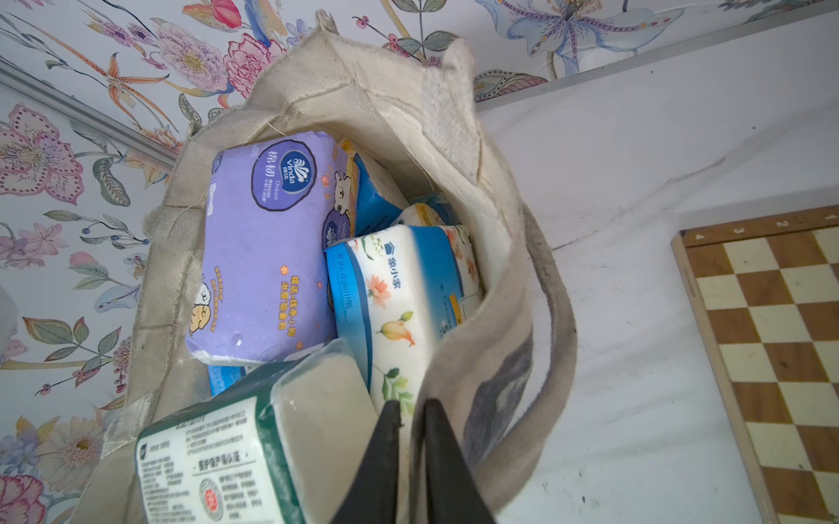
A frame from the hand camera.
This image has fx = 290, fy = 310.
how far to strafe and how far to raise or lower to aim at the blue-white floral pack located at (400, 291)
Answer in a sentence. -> Shift it 6 millimeters left and 4 millimeters up.
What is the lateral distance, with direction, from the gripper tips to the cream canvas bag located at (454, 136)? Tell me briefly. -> Roughly 19 millimeters right.
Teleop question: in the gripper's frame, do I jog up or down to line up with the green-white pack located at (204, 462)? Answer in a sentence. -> It's down in the gripper's frame.
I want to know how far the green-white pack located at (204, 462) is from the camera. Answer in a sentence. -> I'd say 133 millimeters.
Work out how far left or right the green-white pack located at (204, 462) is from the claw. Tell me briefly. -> Estimate: 94 millimeters left.
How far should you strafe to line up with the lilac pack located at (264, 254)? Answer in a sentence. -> My estimate is 90 millimeters left.
